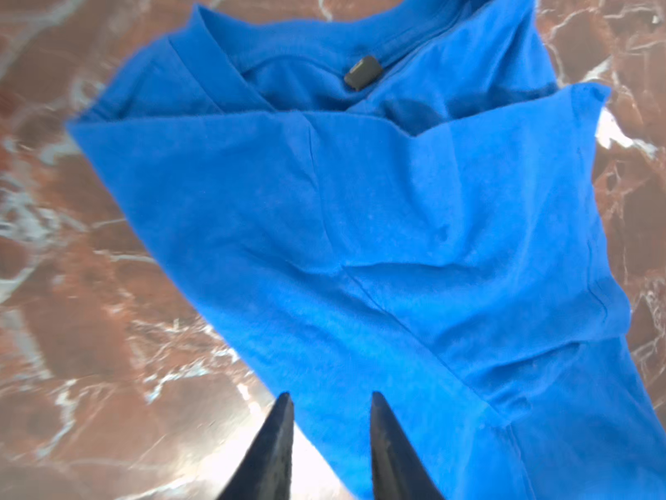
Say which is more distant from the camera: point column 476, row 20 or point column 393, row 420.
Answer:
point column 476, row 20
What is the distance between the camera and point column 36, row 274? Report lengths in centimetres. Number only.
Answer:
11.7
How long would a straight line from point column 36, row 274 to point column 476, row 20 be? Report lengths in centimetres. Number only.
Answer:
22.4
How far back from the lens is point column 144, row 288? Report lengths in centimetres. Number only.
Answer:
12.8
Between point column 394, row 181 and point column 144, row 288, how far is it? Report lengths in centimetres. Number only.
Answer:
12.6
